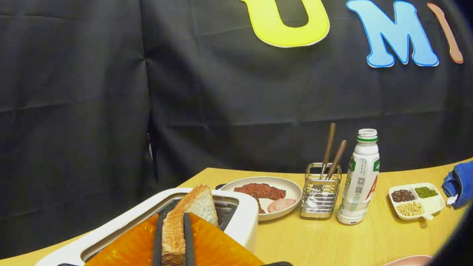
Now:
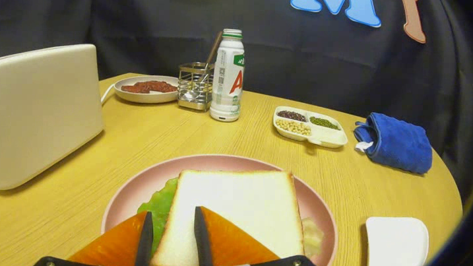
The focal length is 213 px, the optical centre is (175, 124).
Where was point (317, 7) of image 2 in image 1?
[391, 60]
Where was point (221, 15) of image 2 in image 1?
[303, 89]
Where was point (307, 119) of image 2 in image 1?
[415, 195]
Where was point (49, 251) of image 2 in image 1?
out of view
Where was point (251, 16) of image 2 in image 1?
[333, 86]
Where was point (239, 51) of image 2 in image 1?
[376, 151]
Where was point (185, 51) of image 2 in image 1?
[273, 140]
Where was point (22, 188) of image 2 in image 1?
out of view
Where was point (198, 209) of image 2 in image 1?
out of view
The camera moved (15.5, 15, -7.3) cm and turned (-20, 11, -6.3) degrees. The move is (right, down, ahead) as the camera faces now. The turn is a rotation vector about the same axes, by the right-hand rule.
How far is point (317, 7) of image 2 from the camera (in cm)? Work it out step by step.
Same point in image 1: (391, 60)
Lens distortion: too large to triangulate
Depth: about 46.1 cm
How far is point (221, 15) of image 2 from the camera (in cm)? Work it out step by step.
Same point in image 1: (303, 89)
Lens distortion: too large to triangulate
Depth: about 61.4 cm
